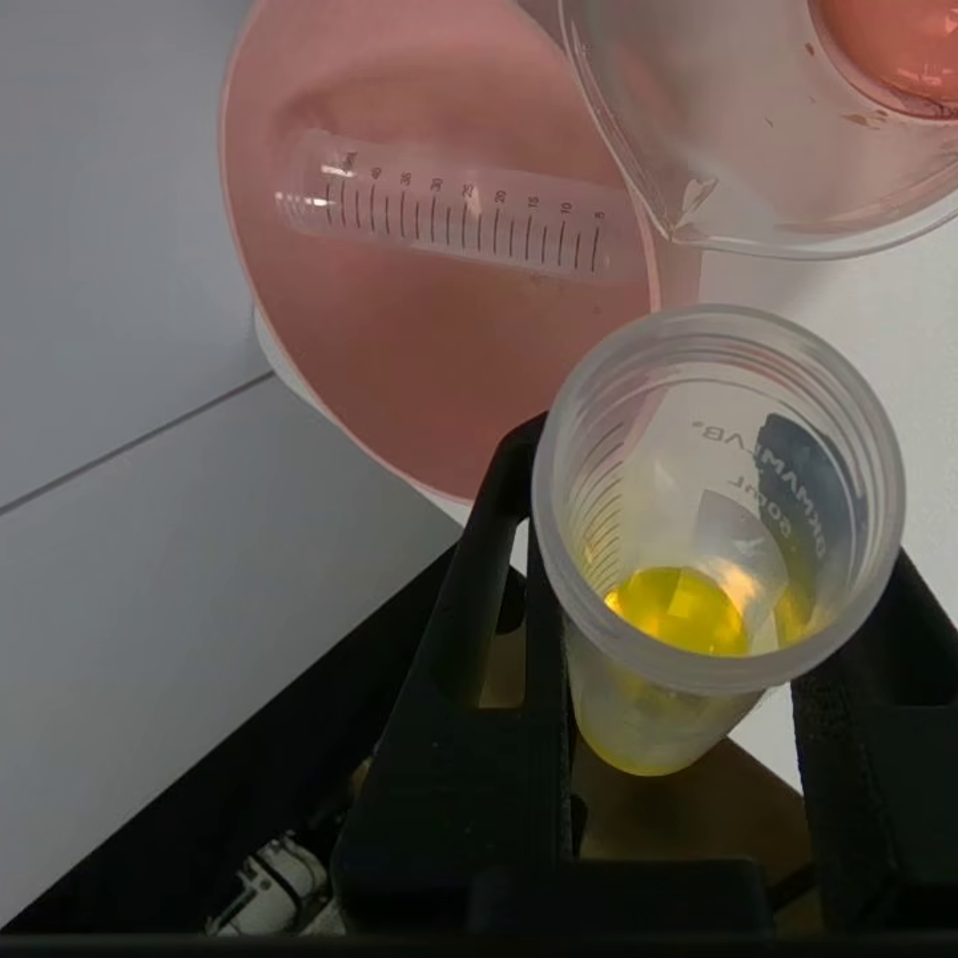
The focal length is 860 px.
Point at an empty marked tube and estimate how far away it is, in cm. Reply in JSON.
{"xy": [455, 221], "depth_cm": 24.7}
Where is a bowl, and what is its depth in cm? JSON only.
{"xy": [417, 305], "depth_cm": 29.9}
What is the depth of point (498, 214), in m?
0.244
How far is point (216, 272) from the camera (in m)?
0.369
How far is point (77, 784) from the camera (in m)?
0.520
